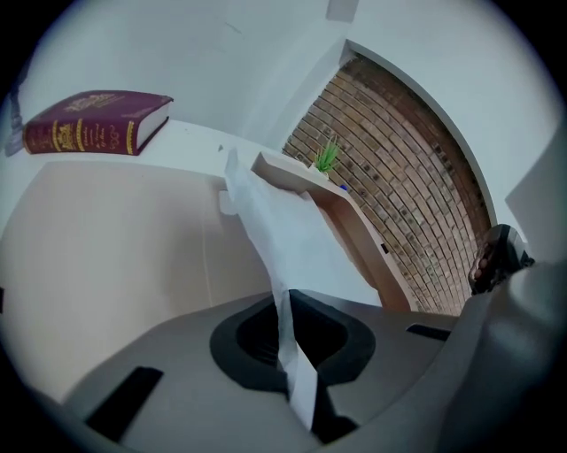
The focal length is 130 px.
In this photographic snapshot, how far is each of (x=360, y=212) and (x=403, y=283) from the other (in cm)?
14.9

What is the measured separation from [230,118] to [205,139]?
48.2cm

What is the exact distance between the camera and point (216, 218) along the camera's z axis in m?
0.12

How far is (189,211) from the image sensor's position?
0.11 m

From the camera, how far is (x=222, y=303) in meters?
0.08

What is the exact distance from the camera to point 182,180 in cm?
12.1

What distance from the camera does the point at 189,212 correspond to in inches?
4.21

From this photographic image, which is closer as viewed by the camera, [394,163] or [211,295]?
[211,295]

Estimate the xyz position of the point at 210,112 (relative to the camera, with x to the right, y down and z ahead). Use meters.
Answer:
(-0.306, -0.469, 0.410)

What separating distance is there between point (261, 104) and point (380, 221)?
949 mm

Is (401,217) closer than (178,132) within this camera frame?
No

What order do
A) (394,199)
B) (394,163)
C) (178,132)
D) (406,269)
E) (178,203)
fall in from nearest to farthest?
(178,203)
(178,132)
(394,163)
(394,199)
(406,269)

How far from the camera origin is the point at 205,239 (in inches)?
4.06

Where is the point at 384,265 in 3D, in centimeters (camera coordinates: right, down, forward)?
(16.1, 6.4, 18.1)

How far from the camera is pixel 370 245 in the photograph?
0.664ft

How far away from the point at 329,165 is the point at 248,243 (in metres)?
0.28

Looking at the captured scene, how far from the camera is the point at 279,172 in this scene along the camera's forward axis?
157 millimetres
